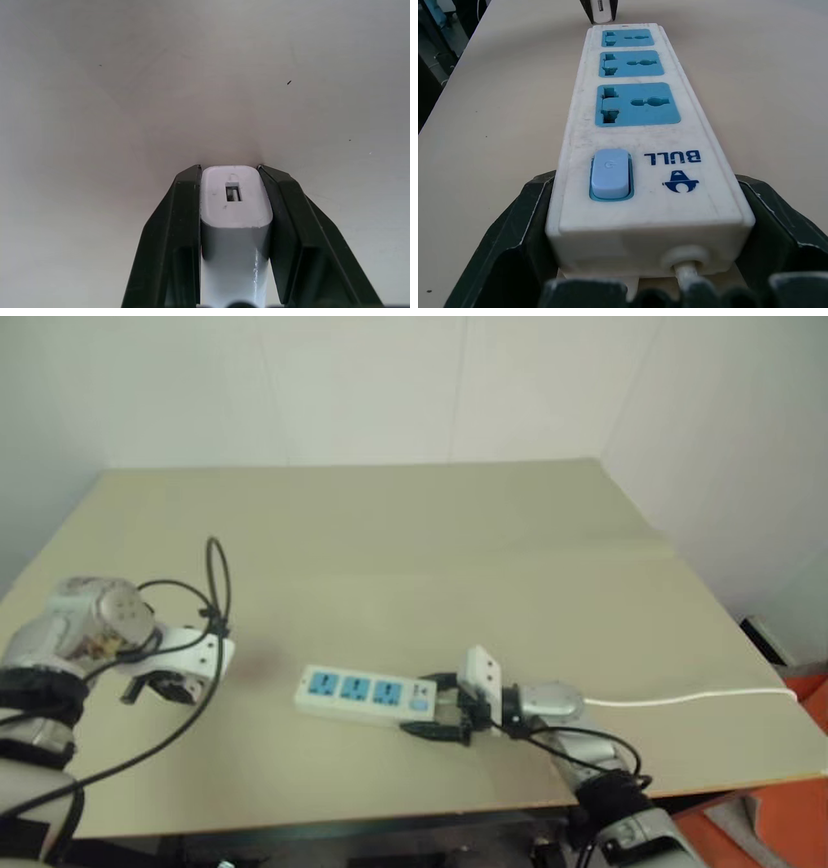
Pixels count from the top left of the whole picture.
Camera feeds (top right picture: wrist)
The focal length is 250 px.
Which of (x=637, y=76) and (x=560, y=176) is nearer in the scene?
(x=560, y=176)

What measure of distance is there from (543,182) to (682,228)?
0.042m

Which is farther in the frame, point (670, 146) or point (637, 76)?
point (637, 76)

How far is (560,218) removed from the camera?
65 millimetres

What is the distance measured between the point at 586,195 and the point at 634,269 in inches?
1.06

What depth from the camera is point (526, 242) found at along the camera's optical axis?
0.188ft

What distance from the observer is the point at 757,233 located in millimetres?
66

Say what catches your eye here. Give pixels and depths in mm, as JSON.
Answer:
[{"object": "blue button", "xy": [610, 173], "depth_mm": 72}]

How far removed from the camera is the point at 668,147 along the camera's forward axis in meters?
0.083

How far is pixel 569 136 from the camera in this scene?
0.091m

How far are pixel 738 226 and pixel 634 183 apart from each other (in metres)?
0.029

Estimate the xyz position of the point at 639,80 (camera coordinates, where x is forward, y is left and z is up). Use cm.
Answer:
(12.1, -1.0, 3.5)

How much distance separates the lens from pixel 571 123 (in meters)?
0.098

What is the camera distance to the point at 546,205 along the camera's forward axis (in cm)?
7.0

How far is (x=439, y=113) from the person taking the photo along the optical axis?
189 millimetres

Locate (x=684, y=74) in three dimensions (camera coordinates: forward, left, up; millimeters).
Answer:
(128, -33, 40)
